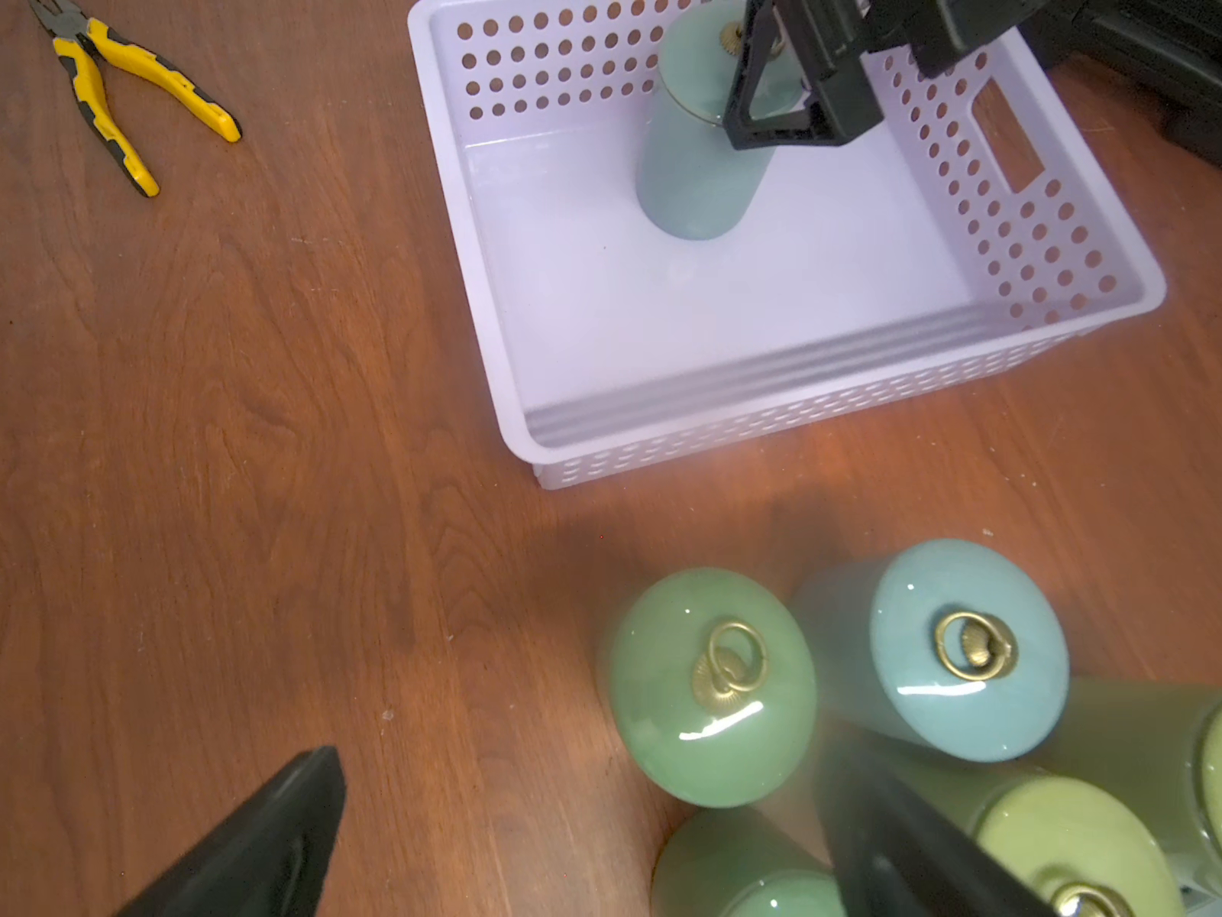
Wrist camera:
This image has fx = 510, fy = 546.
Query: If a ripple spread out evenly in all directions from the camera, which object would it pass second, the blue-grey tea canister located at (932, 632) or the yellow pliers located at (87, 40)?
Result: the yellow pliers
Query: If the arm carries something sideways from the blue-grey tea canister located at (932, 632) to the green canister located at (709, 670), which direction does it move across the picture, right or left?
Result: left
Query: Which half of the photo could be discarded by mistake without losing the yellow pliers located at (87, 40), right or left?
Result: right
Query: Rotate this picture by 180°. Which side is the green canister located at (709, 670) on relative to the yellow pliers located at (87, 40), left or right?
Result: left
Query: Suppose the left side of the image were blacked out. Would the blue-grey tea canister located at (932, 632) be hidden?
Result: no
